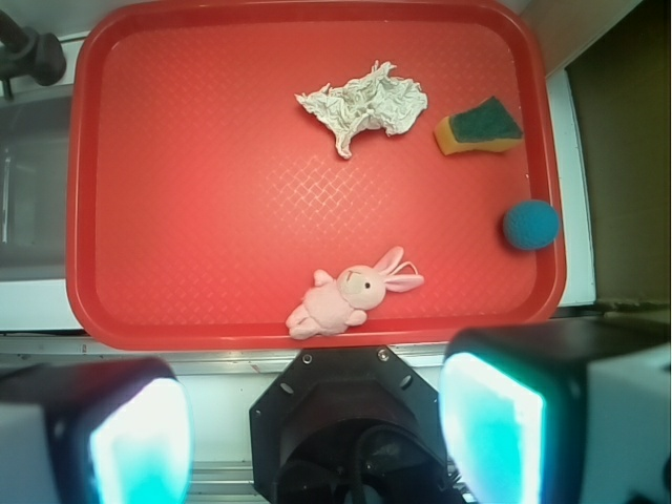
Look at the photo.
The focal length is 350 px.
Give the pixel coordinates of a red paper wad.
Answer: I can't tell, because I don't see any red paper wad.
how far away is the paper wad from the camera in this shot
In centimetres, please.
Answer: It's about 27.0 cm away.
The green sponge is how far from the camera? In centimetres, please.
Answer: About 27.0 cm.
